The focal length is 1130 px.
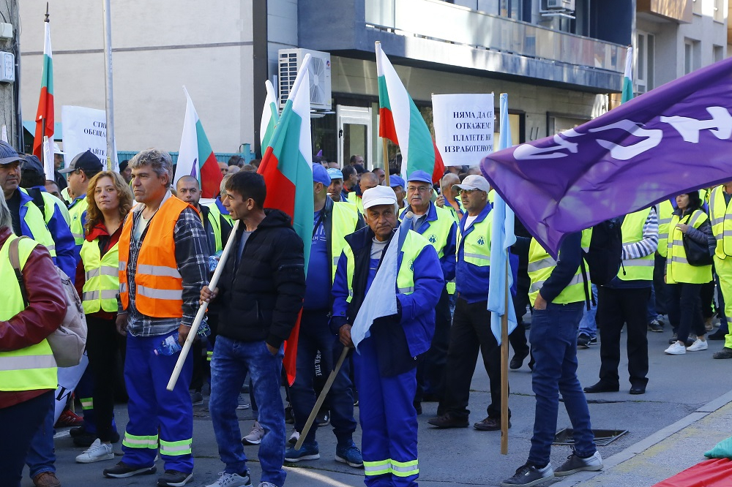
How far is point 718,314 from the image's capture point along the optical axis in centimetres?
1495

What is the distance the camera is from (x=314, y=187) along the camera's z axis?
26.9ft

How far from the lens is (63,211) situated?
852 centimetres

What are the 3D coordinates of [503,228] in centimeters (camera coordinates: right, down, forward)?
(95, -10, 787)

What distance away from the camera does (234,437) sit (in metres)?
7.00

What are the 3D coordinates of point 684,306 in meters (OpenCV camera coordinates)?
(3.59, 0.71, 12.77)

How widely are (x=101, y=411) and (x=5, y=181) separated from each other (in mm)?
1798

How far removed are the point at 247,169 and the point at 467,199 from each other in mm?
2137

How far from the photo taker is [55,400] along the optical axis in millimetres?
7817

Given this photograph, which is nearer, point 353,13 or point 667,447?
point 667,447

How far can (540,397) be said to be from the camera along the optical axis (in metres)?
7.28

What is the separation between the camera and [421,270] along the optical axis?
6.90 metres

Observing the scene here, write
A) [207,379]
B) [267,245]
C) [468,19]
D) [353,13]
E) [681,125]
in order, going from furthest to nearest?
[468,19], [353,13], [207,379], [267,245], [681,125]

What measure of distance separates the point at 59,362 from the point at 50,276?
0.42m

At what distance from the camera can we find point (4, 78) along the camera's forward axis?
50.1ft

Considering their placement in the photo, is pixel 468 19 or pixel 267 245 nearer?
pixel 267 245

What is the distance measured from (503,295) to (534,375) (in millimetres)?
793

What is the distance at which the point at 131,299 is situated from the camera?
7327mm

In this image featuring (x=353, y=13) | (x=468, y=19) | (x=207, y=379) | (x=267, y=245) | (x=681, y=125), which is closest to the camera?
(x=681, y=125)

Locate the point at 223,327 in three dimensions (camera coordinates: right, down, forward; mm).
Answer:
(-857, 505, 6795)

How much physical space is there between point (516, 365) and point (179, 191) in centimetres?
407

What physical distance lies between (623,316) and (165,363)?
5.23 metres
